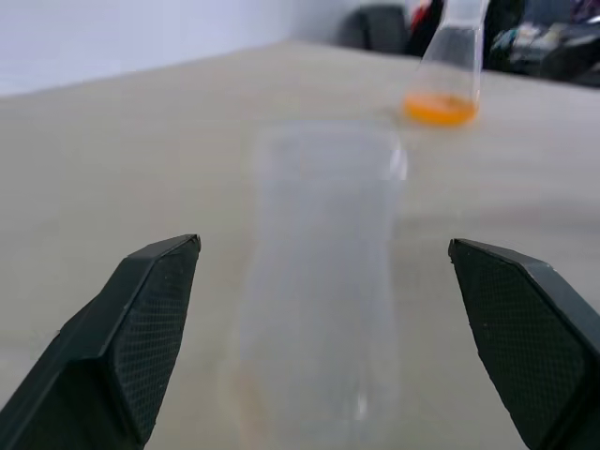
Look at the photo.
the point at (485, 318) or the point at (96, 352) farther away = The point at (485, 318).
the point at (177, 287) or the point at (134, 367) farther away = The point at (177, 287).
line length the point at (103, 293) to the point at (485, 318) = 0.08 m.
